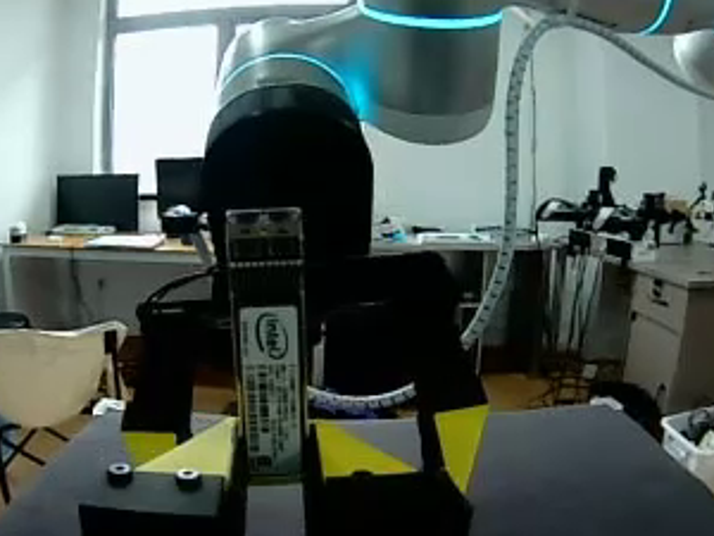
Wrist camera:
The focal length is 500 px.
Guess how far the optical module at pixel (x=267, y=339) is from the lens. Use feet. That's 0.3ft.
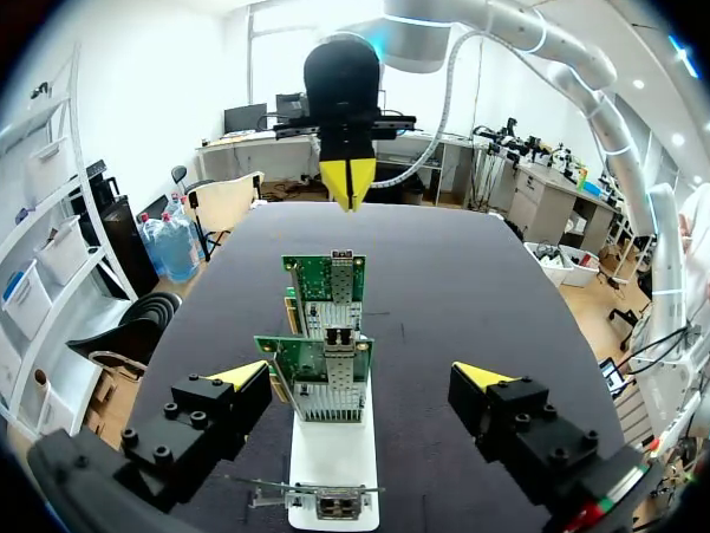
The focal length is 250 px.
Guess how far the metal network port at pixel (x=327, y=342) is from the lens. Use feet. That's 0.4ft.
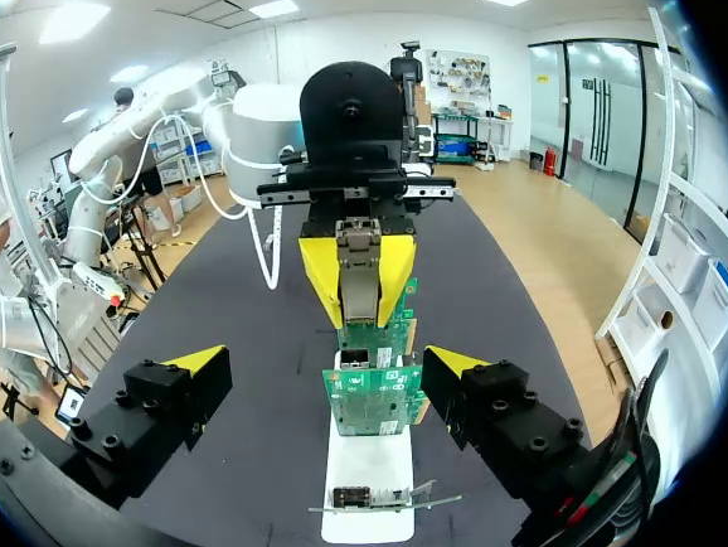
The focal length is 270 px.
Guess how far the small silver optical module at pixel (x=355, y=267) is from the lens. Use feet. That's 0.3ft.
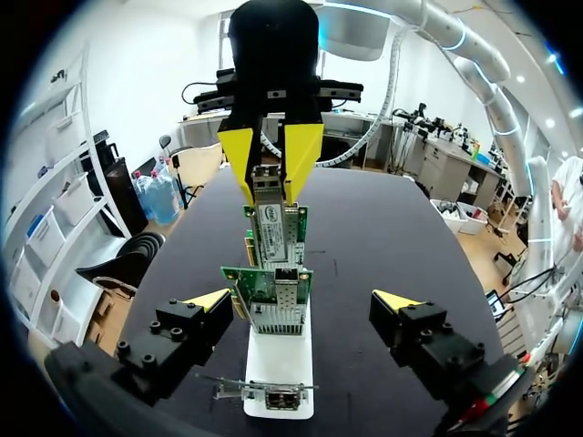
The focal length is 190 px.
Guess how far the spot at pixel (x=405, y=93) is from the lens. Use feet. That's 6.8ft.
